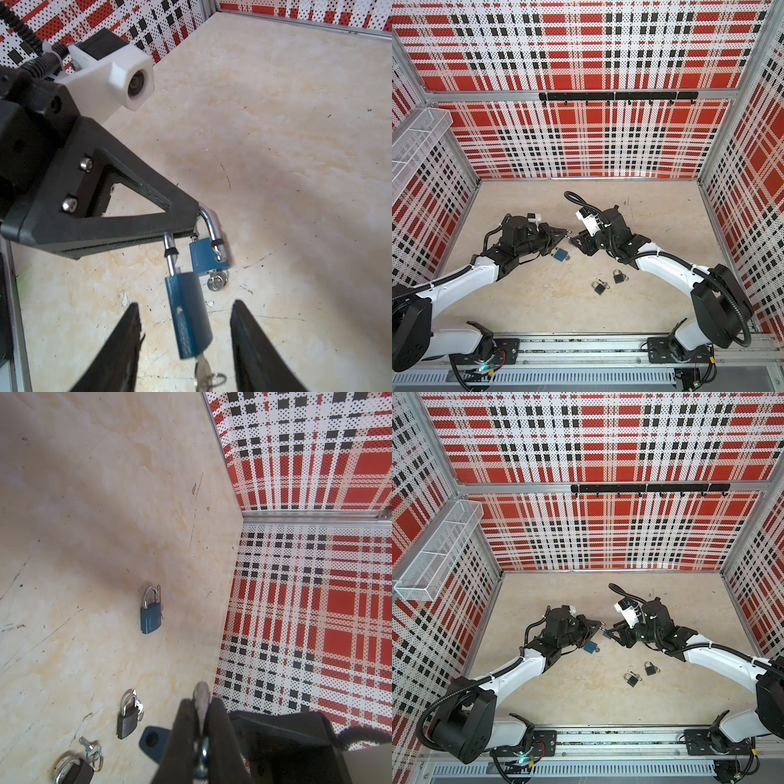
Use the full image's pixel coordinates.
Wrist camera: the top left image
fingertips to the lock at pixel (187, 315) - 0.008 m
